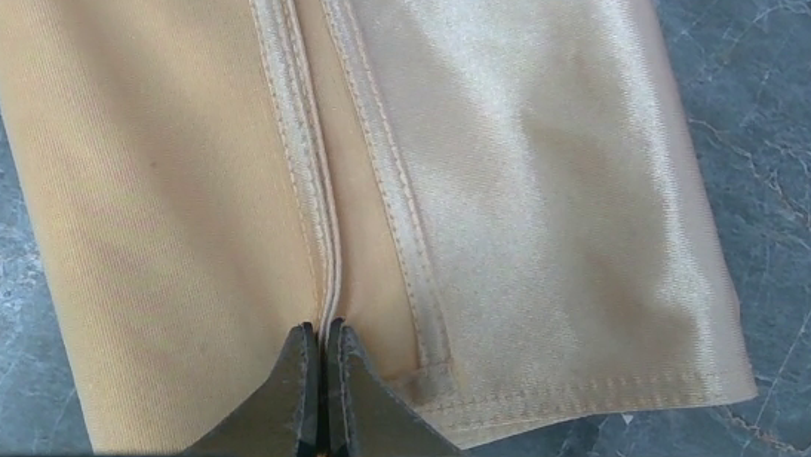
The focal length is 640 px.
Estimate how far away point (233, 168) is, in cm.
15.1
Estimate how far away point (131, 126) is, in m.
0.143
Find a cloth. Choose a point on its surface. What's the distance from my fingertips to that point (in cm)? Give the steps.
Where the fingertips would meet: pixel (326, 340), depth: about 15.0 cm
Cloth: pixel (343, 106), depth: about 15.5 cm
Ahead = object depth - fingertip depth = 15.5 - 15.0 = 0.5 cm
Right of the fingertips: about 0.4 cm
Down from the fingertips: about -5.6 cm
Distance = sqrt(ahead^2 + right^2 + down^2) = sqrt(0.5^2 + 0.4^2 + (-5.6)^2) = 5.6 cm
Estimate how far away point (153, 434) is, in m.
0.138
